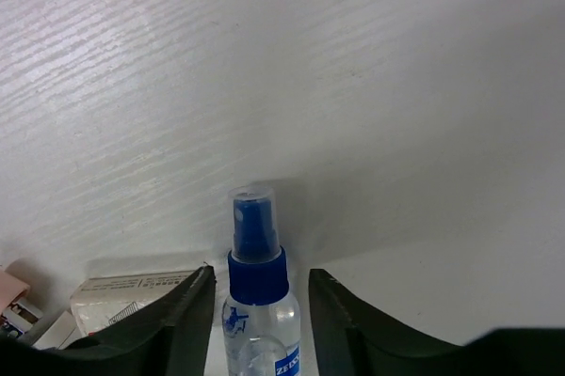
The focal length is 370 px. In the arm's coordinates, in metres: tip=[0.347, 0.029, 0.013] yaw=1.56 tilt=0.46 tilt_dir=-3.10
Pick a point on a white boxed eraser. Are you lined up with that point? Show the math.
White boxed eraser: pixel (122, 287)
Going straight down, the gripper lands at: (260, 275)
Offset right in the picture ≈ -0.059 m
Offset up in the picture ≈ -0.008 m
Picture right, in the arm's axes = (cos(yaw), sin(yaw)) = (cos(1.56), sin(1.56)) = (0.011, 1.000)
Picture up, in the arm's axes = (-sin(yaw), cos(yaw)) = (-1.000, 0.011)
Move = offset right × picture right + offset up × picture up = -0.059 × (0.011, 1.000) + (-0.008) × (-1.000, 0.011) = (0.007, -0.059) m
Target = tip + move = (0.347, 0.029) + (0.007, -0.059) = (0.354, -0.030) m
Distance to move = √(0.007² + (-0.059)²) = 0.059 m
Lined up (within 0.02 m)? 0.059 ≥ 0.02, so no
